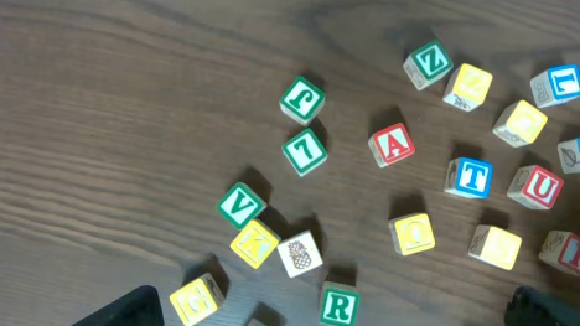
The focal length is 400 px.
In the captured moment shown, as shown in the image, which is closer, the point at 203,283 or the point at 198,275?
the point at 203,283

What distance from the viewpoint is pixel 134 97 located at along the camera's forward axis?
1.289 feet

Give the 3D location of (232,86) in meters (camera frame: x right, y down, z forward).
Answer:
(-0.053, -0.072, 0.390)

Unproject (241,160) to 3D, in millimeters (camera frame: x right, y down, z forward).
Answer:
(-44, -2, 381)

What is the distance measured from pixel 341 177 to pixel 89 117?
0.788 ft

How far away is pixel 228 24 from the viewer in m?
0.397

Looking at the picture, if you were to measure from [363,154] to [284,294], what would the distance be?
0.148m

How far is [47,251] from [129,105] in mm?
148

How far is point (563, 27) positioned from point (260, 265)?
38.0cm

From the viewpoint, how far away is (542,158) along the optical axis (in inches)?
14.43

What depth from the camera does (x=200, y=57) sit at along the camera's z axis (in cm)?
39.4

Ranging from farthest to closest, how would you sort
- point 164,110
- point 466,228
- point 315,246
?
1. point 164,110
2. point 466,228
3. point 315,246

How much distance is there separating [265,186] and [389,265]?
0.136 metres

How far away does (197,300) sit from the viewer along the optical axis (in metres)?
0.338

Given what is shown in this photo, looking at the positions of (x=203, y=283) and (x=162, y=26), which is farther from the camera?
(x=162, y=26)

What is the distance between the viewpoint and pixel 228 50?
1.292 ft

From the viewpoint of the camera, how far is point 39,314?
37.4 centimetres

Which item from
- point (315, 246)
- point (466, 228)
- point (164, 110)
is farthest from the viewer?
point (164, 110)

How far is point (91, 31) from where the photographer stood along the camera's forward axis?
15.85 inches

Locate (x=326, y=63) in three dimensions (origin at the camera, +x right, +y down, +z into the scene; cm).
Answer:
(3.6, -9.5, 38.8)

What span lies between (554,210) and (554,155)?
2.09 inches

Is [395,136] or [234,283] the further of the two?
[234,283]

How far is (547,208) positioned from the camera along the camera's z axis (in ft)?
1.096
